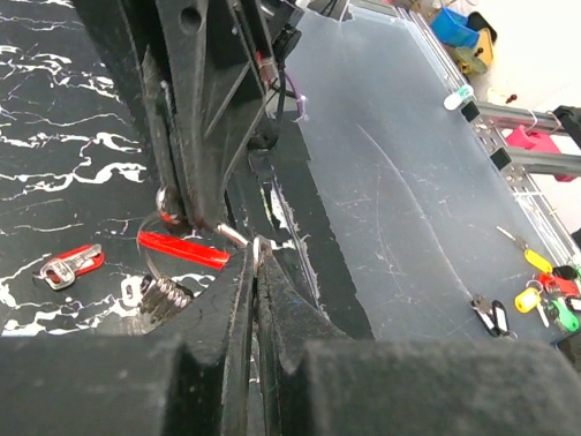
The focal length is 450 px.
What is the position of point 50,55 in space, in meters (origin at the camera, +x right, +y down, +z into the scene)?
(-0.264, -0.178, 0.471)

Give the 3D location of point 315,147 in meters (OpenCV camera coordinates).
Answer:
(0.031, -0.092, 0.589)

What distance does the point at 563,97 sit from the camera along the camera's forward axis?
7.028 feet

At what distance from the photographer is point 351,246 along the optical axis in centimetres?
52.2

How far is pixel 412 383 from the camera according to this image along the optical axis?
0.106ft

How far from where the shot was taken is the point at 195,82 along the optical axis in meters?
0.168

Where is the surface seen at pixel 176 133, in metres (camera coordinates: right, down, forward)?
(-0.044, -0.033, 0.173)

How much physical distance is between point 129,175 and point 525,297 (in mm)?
517

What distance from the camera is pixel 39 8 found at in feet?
1.650

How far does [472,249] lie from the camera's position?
623 mm

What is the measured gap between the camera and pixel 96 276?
36.8cm

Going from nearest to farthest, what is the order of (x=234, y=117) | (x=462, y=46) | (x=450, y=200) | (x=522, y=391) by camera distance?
1. (x=522, y=391)
2. (x=234, y=117)
3. (x=450, y=200)
4. (x=462, y=46)

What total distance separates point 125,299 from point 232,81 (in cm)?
24.1

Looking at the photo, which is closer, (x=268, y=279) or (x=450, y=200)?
(x=268, y=279)

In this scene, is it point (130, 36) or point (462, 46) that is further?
point (462, 46)

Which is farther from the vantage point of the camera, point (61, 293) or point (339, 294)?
point (339, 294)

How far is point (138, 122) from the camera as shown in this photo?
0.568 feet

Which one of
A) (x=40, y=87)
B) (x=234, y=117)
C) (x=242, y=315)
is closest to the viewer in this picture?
(x=242, y=315)

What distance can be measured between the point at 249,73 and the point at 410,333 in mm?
373

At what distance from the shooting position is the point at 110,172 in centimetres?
42.7

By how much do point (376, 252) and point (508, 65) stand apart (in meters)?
2.204

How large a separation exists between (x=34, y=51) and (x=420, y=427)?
55.6 centimetres

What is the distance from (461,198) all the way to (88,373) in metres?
0.698
